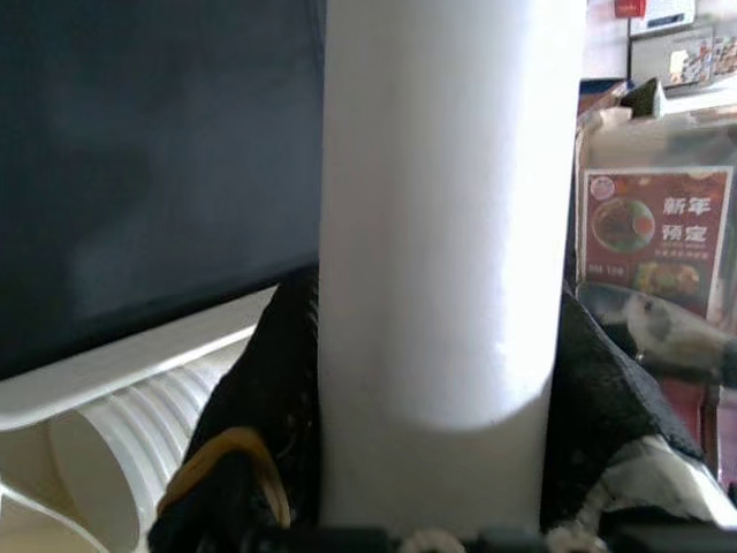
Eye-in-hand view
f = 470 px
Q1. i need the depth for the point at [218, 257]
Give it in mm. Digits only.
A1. 195

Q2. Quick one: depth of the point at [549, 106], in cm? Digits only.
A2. 6

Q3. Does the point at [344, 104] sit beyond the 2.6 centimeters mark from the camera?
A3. Yes.

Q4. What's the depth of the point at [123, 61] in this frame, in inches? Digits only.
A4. 6

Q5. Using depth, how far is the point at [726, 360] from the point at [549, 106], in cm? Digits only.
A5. 96

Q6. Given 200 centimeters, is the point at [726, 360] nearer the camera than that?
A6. Yes.

